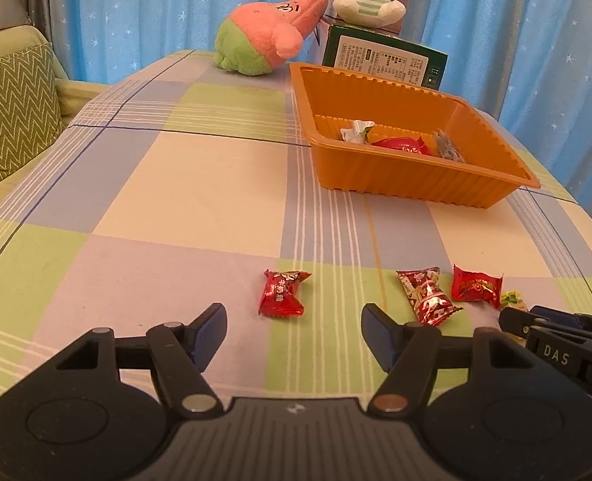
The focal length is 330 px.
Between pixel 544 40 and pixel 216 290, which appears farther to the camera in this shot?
pixel 544 40

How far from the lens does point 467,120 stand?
400 mm

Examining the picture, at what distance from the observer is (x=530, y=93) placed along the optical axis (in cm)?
68.5

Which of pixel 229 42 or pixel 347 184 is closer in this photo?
pixel 347 184

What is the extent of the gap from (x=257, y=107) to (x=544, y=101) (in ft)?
2.716

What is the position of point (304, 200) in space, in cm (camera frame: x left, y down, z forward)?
(-0.8, -3.5, 28.9)

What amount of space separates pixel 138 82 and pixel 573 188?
1.249m

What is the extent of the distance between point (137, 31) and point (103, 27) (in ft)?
0.551

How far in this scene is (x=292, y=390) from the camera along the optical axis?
166 mm

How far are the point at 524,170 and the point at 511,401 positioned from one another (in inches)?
13.75

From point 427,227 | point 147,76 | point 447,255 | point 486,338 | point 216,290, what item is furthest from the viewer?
point 147,76

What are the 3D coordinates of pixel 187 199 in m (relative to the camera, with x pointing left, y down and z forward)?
(0.091, -0.034, 0.263)

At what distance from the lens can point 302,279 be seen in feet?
0.693

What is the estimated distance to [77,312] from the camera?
0.169 meters

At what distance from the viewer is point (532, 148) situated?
0.756 m

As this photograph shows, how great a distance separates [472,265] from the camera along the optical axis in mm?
266

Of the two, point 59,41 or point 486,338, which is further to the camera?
point 59,41

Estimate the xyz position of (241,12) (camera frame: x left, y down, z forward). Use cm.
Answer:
(9.6, -40.0, 46.7)

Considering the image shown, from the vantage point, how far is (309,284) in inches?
8.77

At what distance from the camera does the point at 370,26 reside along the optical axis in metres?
0.443

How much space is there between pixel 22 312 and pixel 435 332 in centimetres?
23.4

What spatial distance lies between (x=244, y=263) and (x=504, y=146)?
342 millimetres

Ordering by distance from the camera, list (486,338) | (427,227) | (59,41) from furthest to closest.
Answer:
(59,41), (427,227), (486,338)
